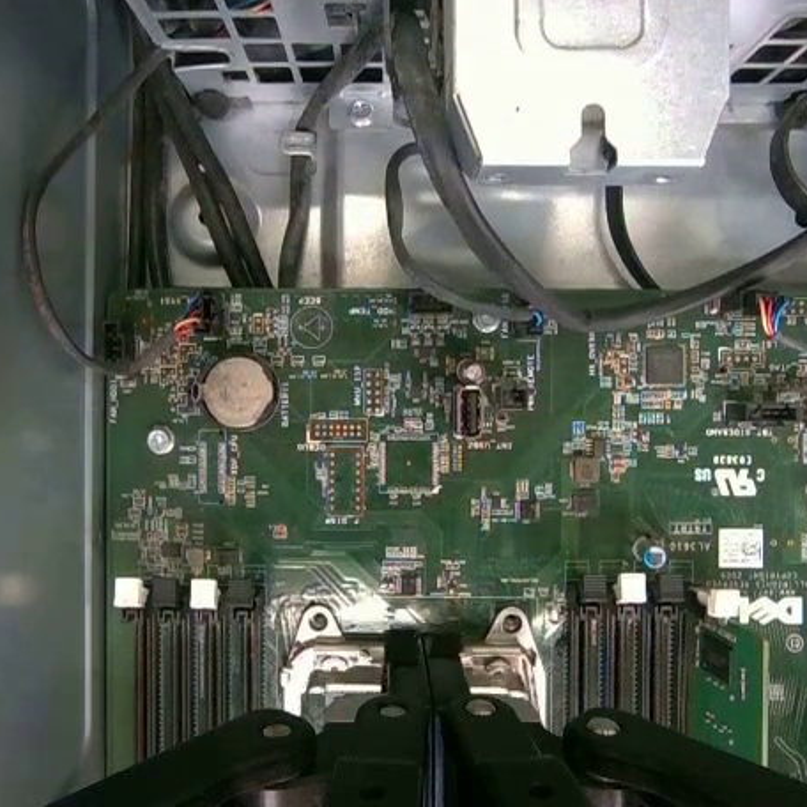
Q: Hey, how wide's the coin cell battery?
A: About 2.2 centimetres.
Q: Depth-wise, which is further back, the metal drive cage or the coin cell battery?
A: The coin cell battery sits farther back.
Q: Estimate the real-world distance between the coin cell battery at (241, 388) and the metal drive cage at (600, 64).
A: I get 12.3 centimetres.
